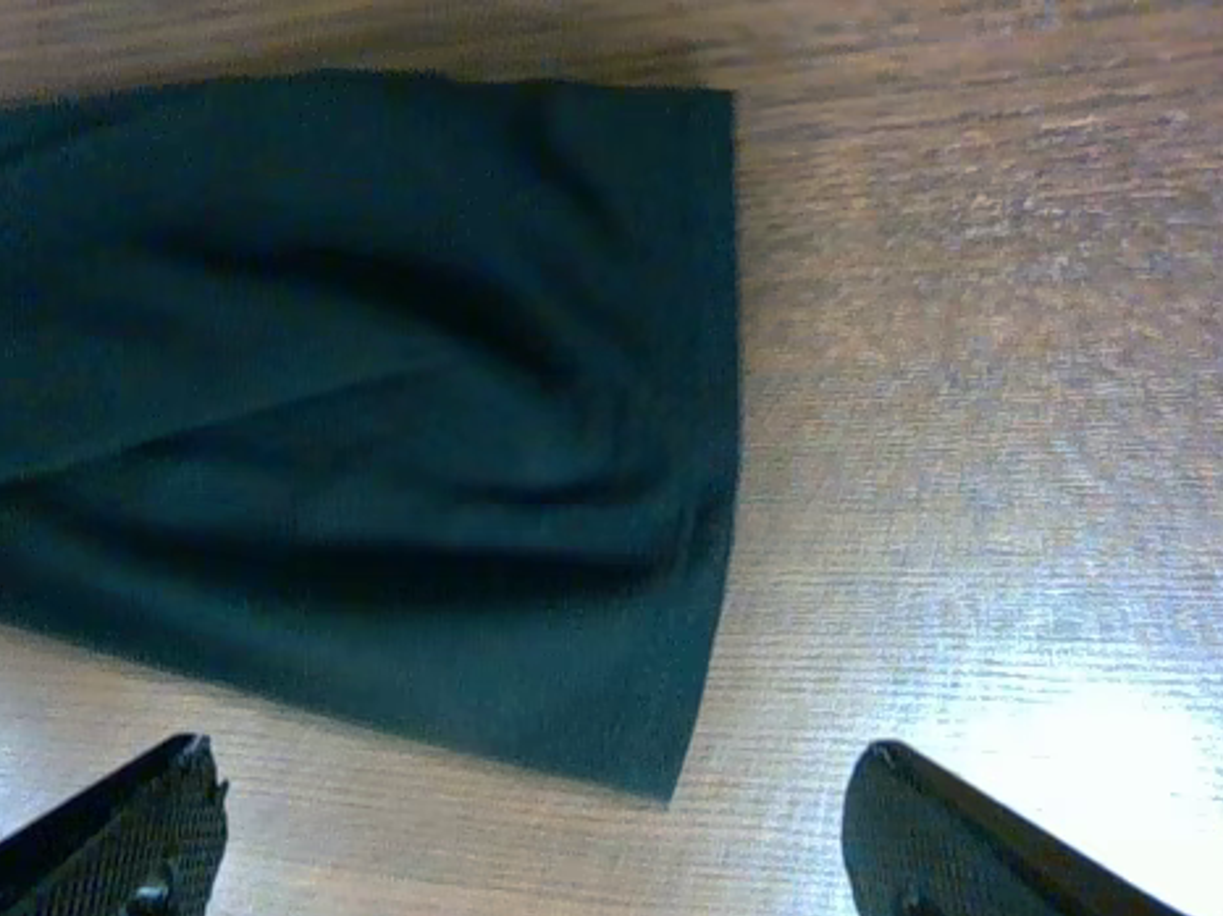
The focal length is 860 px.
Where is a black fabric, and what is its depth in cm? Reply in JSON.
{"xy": [221, 371], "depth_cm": 16.3}
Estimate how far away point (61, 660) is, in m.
0.186
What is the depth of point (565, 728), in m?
0.160
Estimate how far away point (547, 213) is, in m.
0.146
